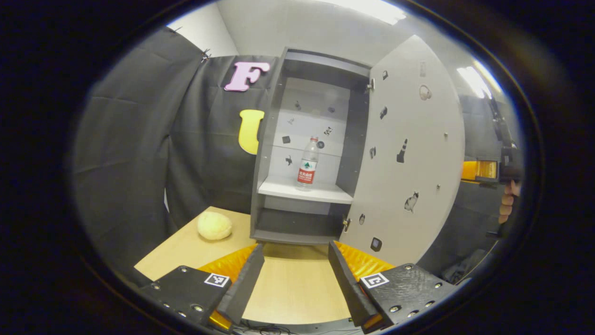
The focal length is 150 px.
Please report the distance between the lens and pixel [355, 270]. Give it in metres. 0.083 m
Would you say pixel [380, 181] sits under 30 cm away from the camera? no
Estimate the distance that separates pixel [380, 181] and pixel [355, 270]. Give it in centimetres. 35.6 cm
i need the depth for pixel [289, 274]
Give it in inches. 18.4 in
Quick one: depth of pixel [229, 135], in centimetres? 88.6 cm
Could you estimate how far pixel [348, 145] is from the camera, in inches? 28.2 in
